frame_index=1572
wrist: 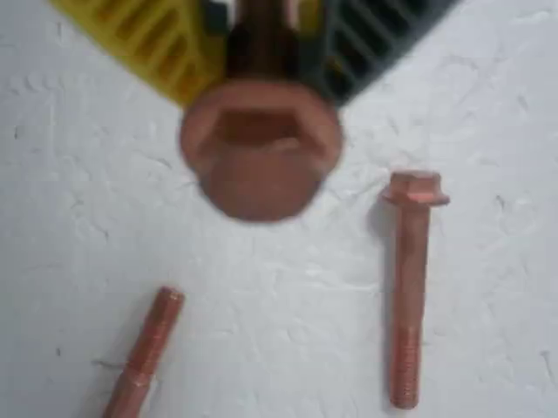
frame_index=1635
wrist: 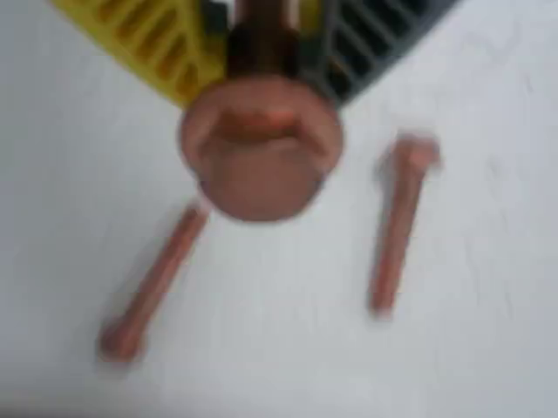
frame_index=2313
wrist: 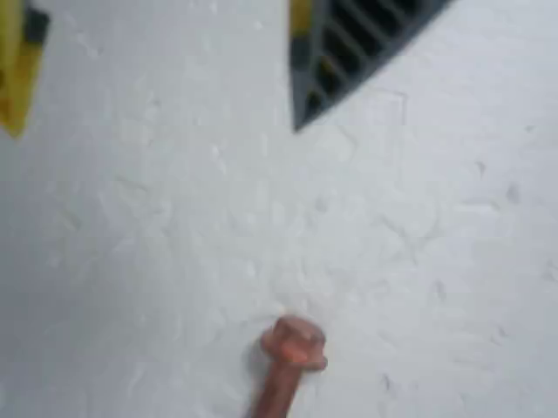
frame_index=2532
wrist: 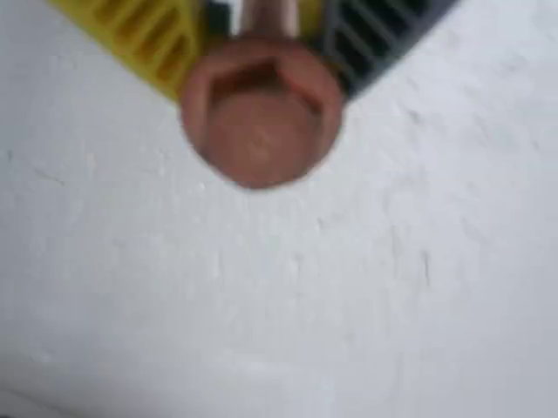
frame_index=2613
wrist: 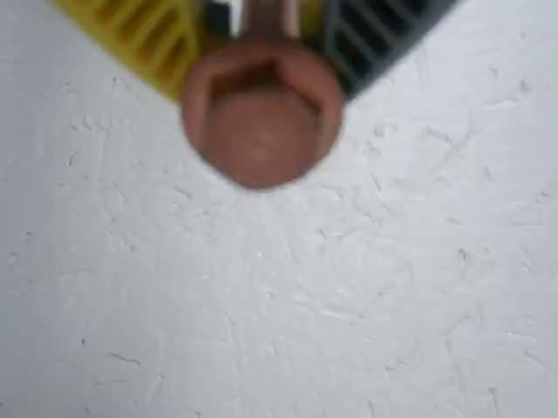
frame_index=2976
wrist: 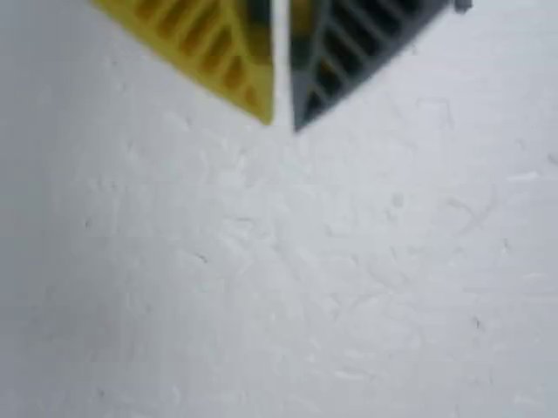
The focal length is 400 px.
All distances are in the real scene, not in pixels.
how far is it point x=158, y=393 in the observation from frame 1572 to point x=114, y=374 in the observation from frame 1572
1.3 in
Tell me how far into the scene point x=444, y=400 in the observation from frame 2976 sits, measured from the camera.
10.4 in
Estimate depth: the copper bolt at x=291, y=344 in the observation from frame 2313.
8.6 in
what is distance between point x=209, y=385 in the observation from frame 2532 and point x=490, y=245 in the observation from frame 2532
8.8 in
